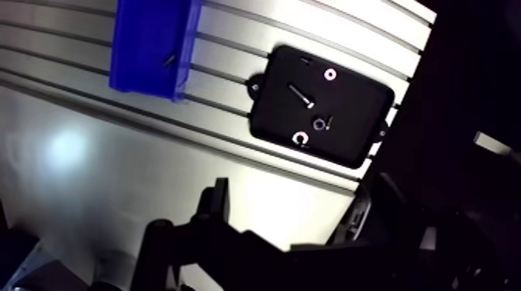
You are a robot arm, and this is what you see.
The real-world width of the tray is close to 15 cm.
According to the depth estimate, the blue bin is 42 cm from the camera.
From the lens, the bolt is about 43 cm away.
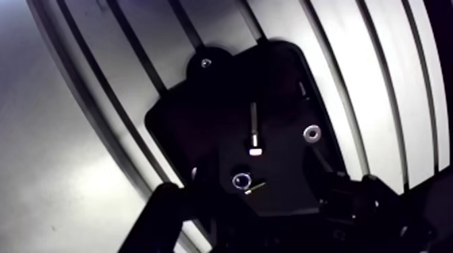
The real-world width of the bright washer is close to 2 cm.
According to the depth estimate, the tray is 24 cm from the camera.
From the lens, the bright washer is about 23 cm away.
